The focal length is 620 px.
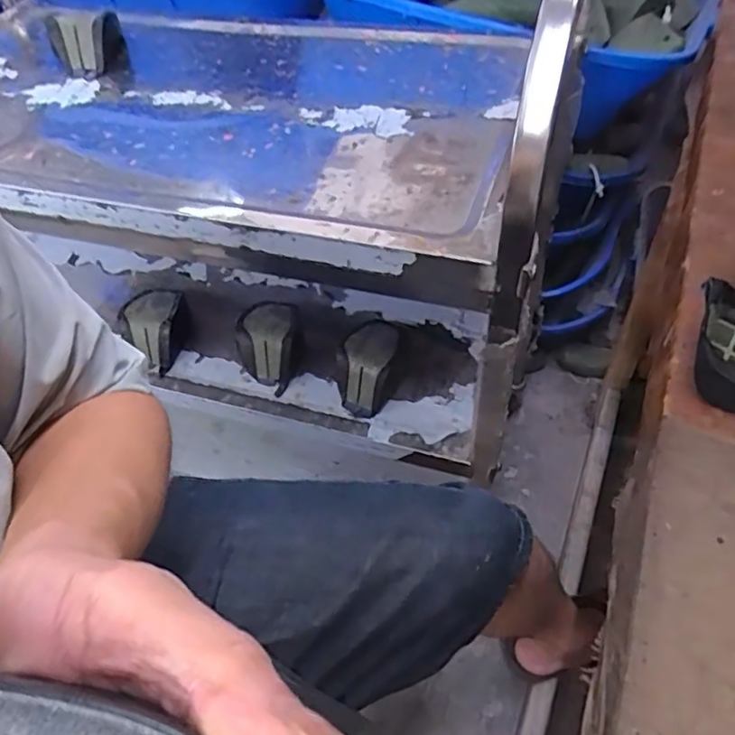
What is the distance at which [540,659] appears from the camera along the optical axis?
770mm

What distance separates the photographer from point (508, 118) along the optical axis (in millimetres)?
608

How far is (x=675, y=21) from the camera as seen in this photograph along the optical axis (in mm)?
895

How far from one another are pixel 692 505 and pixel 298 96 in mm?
590

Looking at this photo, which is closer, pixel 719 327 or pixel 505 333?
pixel 719 327

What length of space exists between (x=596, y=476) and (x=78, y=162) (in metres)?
0.861

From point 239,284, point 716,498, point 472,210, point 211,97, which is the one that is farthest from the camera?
point 239,284

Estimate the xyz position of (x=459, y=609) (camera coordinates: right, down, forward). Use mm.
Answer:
(71, 187, 476)

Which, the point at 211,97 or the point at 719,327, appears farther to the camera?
the point at 211,97

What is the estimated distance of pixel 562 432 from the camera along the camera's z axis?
1250 millimetres

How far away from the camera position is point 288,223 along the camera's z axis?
51.8 cm

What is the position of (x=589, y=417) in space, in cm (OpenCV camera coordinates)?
(44.6, 10.1, 124.0)

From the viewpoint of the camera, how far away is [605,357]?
131.4cm

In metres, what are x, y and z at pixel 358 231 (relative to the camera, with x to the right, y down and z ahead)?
(-0.007, -0.111, 0.503)

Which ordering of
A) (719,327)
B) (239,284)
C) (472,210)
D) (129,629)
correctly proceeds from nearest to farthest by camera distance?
1. (129,629)
2. (719,327)
3. (472,210)
4. (239,284)

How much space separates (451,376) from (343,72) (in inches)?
15.44

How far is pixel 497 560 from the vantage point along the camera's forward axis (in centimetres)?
48.1

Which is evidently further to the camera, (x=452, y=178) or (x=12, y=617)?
(x=452, y=178)

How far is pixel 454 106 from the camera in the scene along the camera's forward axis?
0.654m

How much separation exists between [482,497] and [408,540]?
0.297 ft

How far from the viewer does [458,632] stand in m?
0.501

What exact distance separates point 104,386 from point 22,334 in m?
0.064

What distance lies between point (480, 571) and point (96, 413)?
302mm
